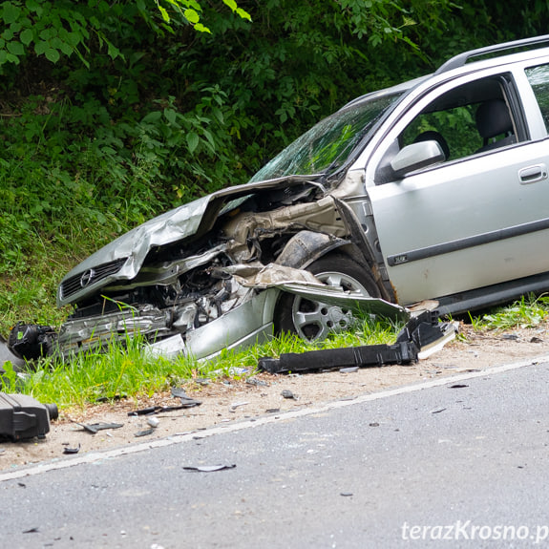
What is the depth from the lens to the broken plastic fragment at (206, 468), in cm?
713.3
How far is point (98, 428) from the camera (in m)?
8.758
